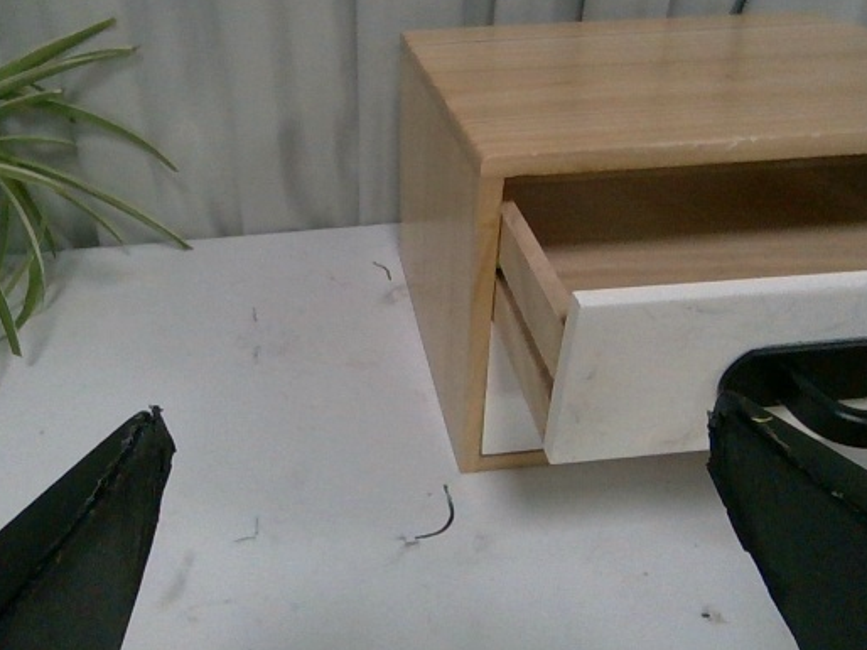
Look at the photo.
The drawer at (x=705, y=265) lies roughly thirty-three centimetres from the fingertips.
